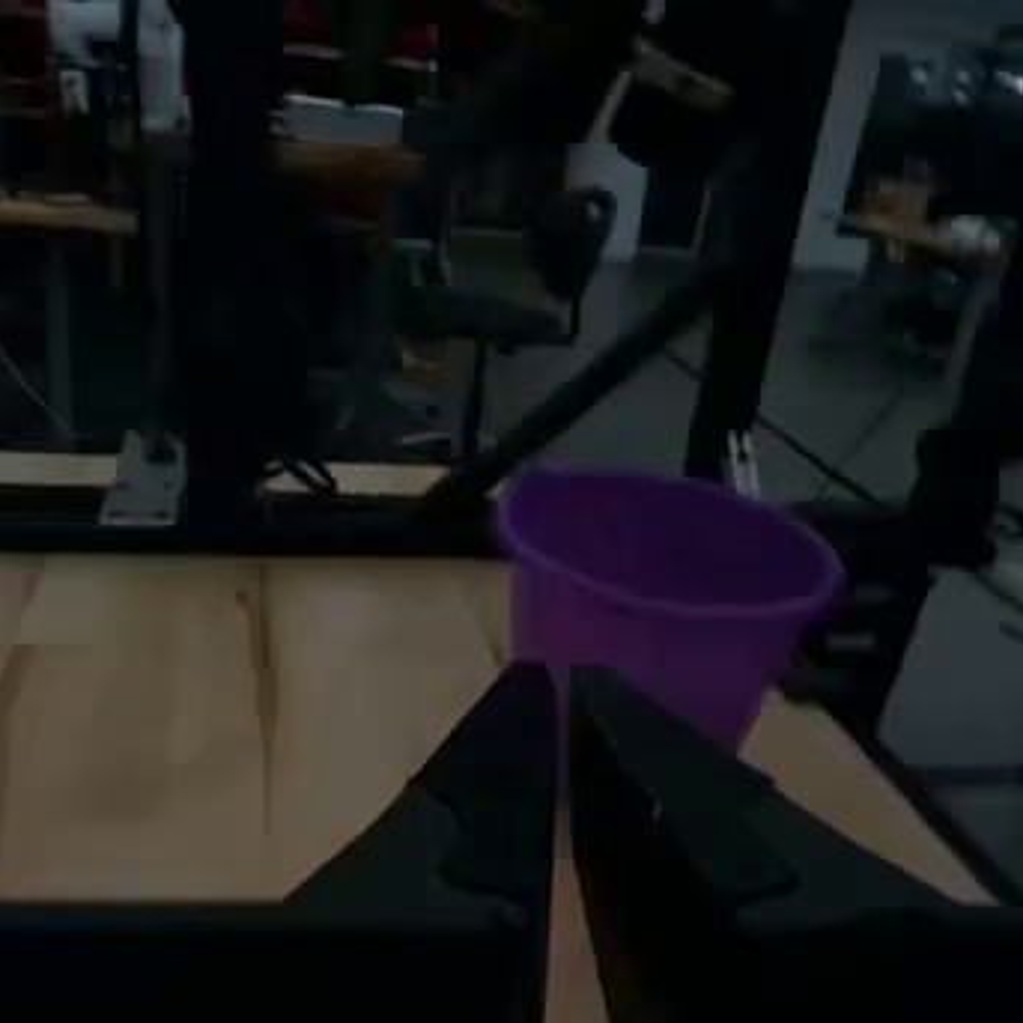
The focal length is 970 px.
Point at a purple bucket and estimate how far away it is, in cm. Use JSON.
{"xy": [735, 568], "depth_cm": 51.6}
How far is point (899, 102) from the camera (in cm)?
491.3
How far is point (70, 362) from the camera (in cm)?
305.0
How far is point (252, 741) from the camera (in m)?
0.493
